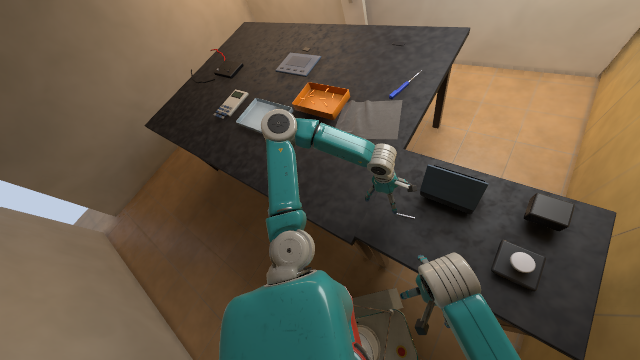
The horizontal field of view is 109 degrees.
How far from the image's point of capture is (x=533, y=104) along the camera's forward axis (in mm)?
1681

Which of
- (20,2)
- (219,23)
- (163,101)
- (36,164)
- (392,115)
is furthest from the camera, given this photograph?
(219,23)

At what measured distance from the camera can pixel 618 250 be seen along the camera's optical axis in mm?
800

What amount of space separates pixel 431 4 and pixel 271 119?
198.7 centimetres

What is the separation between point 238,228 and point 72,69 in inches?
75.56

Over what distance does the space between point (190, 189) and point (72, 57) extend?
140.2 cm

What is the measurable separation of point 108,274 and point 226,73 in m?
1.893

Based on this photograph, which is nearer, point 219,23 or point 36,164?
point 36,164

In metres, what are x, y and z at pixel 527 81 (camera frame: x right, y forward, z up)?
(1.609, 1.782, 0.764)

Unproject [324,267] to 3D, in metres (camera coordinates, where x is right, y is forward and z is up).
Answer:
(0.031, 1.597, -0.608)

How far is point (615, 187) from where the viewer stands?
0.959 m

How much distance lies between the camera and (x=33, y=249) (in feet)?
5.388

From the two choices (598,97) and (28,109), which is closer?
(598,97)

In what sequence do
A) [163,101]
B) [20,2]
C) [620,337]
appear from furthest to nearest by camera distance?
1. [163,101]
2. [20,2]
3. [620,337]

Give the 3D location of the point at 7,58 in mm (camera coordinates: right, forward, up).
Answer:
(-2257, 1660, 877)

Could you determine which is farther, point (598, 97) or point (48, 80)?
point (48, 80)

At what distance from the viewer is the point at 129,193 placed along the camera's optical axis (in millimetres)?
2584

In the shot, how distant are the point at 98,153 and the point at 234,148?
189.6 centimetres

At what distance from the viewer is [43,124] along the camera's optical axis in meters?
1.904

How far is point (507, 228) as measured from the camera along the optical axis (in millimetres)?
745

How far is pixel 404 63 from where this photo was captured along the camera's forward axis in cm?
124.2

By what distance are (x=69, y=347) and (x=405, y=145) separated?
192.8 cm

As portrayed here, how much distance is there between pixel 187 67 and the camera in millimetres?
2598
